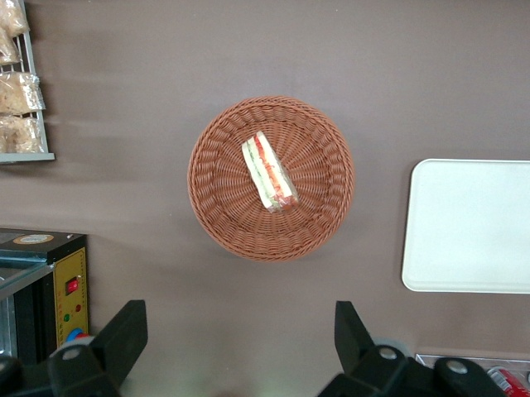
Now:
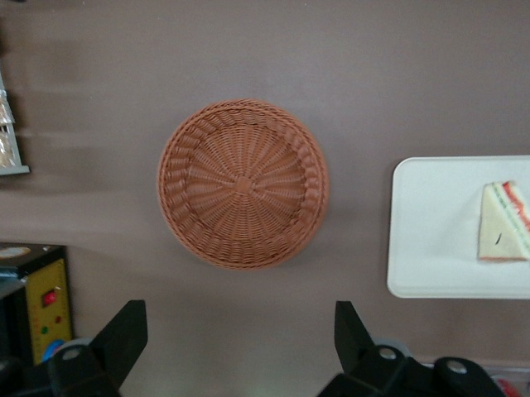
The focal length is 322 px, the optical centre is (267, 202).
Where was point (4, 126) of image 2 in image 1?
[34, 112]
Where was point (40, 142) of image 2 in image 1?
[68, 130]
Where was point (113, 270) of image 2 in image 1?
[134, 260]
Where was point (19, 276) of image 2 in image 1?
[48, 262]
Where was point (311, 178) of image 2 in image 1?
[337, 174]
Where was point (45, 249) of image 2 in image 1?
[68, 237]
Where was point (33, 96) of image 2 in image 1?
[63, 84]
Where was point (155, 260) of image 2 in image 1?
[177, 251]
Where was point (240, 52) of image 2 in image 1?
[272, 51]
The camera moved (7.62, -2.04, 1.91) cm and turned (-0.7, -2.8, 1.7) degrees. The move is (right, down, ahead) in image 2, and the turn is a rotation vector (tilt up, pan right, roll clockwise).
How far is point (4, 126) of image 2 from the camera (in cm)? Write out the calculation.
In image 1: (34, 112)
Lens distortion: small
With the camera's turn undone = (34, 112) rotated by (0.7, 2.8, -1.7) degrees = (54, 117)
Parallax in x = 54 - 4 = 50 px
Pixels from centre = 54 - 267 = -213 px
Depth = (focal length * move right - pixels from centre * move ahead) / parallax = (322 * 7.62 - (-213) * 1.91) / 50 = (2453.64 - (-406.83)) / 50 = 2860.47 / 50 = 57.2 cm
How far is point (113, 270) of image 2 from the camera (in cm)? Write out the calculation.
In image 1: (134, 260)
Lens distortion: small
With the camera's turn undone = (134, 260) rotated by (0.7, 2.8, -1.7) degrees = (154, 259)
Parallax in x = 154 - 113 = 41 px
Pixels from centre = 154 - 267 = -113 px
Depth = (focal length * move right - pixels from centre * move ahead) / parallax = (322 * 7.62 - (-113) * 1.91) / 41 = (2453.64 - (-215.83)) / 41 = 2669.47 / 41 = 65.1 cm
